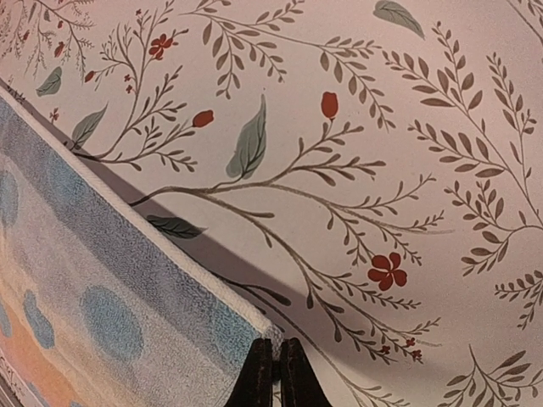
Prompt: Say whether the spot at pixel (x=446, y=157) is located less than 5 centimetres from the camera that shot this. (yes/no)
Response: No

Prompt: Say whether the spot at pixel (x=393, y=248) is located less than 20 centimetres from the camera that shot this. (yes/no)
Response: Yes

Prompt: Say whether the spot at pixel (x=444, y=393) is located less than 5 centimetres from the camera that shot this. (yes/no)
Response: No

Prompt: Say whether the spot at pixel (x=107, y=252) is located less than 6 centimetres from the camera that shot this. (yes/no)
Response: No

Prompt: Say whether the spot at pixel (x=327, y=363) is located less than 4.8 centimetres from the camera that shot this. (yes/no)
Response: No

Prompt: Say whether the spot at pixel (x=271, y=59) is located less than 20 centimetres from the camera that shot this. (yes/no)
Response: Yes

